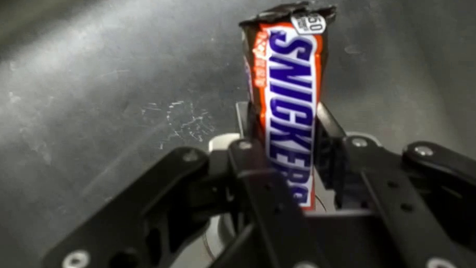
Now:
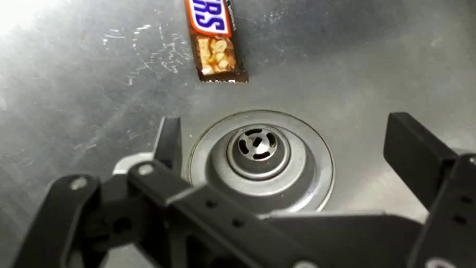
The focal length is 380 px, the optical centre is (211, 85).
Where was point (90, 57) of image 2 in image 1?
[129, 123]
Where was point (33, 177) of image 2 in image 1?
[65, 223]
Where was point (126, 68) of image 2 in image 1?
[158, 135]
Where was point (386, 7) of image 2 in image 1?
[379, 100]
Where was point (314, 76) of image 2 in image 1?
hidden
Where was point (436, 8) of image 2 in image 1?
[420, 105]
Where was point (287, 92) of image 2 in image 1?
hidden
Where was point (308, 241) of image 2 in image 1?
on the gripper
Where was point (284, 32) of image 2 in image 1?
hidden
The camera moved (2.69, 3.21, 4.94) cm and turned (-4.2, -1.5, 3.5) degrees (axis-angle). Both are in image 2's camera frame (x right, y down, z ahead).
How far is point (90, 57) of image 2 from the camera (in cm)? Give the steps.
Match in image 1: (129, 123)
Lens distortion: small
Corrected for the turn = (129, 123) rotated by (4.2, 1.5, -3.5) degrees = (141, 99)
Shift in x = 141 - 90 = 51 px
Pixels from centre = 141 - 211 = -70 px
Depth = (focal length · move right - pixels from centre · move ahead) / shift = (380 · 2.69 - (-70) · 4.94) / 51 = (1022.2 - (-345.8)) / 51 = 1368 / 51 = 26.8 cm
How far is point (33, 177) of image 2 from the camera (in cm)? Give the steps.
Match in image 1: (65, 223)
Lens distortion: small
Corrected for the turn = (65, 223) rotated by (4.2, 1.5, -3.5) degrees = (87, 199)
Shift in x = 87 - 33 = 54 px
Pixels from centre = 87 - 211 = -124 px
Depth = (focal length · move right - pixels from centre · move ahead) / shift = (380 · 2.69 - (-124) · 4.94) / 54 = (1022.2 - (-612.56)) / 54 = 1634.76 / 54 = 30.3 cm
